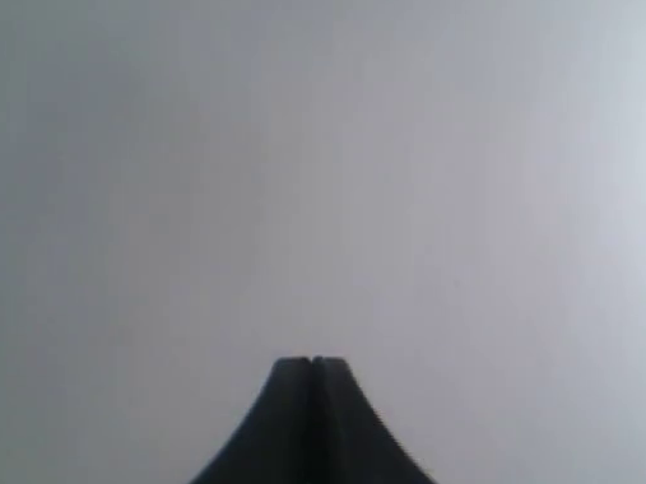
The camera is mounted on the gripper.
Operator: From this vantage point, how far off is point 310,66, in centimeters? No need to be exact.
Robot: 34 cm or so.
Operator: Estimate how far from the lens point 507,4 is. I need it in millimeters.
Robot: About 360 mm.
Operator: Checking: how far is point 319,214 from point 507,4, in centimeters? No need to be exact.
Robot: Somewhere around 16 cm.
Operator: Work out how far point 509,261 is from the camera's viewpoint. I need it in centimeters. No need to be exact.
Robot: That's 35 cm.
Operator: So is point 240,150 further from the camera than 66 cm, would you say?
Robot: no
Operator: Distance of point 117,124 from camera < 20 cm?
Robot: no
